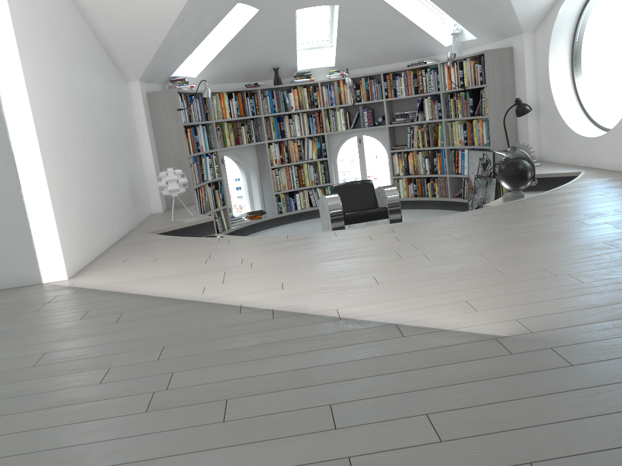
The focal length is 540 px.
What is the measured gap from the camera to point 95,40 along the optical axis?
4901 millimetres

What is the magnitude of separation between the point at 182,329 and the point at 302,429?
1.05m

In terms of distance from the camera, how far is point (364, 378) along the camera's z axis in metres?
1.74

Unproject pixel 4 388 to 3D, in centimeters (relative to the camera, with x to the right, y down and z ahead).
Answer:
(-115, 64, 201)

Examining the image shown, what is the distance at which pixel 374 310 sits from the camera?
2.32 m

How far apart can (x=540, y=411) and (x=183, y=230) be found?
4.20 meters

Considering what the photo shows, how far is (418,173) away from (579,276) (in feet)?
18.4

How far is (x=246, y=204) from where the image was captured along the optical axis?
60.1 feet

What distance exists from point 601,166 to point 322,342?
14.2 ft

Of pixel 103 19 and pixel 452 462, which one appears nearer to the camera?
pixel 452 462

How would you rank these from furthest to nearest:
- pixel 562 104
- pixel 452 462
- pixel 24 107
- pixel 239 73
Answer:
pixel 239 73
pixel 562 104
pixel 24 107
pixel 452 462

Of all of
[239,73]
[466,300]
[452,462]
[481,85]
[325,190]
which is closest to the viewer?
[452,462]

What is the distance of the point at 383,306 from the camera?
7.71ft

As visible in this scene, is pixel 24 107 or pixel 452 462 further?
pixel 24 107

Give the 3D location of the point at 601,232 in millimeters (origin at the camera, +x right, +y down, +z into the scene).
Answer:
(1644, 90, 3045)

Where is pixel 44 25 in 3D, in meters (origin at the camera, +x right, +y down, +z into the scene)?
(-1.86, -1.34, 3.76)

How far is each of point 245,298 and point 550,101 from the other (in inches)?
187

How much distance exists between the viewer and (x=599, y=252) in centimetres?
271

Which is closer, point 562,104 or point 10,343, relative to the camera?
point 10,343

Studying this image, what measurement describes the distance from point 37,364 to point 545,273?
2251 mm

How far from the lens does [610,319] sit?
76.1 inches

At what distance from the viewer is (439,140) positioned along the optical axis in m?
7.57

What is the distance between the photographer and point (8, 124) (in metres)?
3.36
